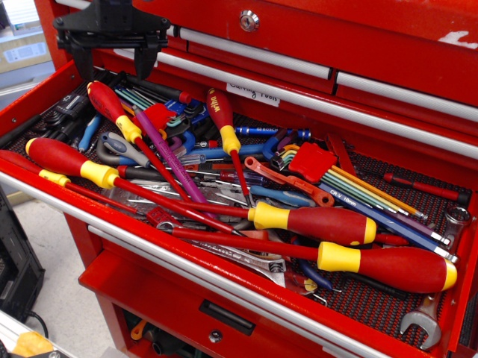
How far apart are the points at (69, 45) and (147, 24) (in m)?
0.075
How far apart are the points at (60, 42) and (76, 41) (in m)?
0.016
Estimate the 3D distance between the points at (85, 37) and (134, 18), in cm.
4.8
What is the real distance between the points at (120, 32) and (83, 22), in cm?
3.3
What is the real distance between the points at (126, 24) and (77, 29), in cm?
4.3
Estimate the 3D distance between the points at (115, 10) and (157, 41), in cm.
6.0
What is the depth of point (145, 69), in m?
0.457
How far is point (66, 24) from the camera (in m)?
0.400
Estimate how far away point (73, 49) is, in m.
0.412
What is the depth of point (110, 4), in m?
0.380
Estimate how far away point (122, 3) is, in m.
0.372
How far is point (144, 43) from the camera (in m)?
0.434
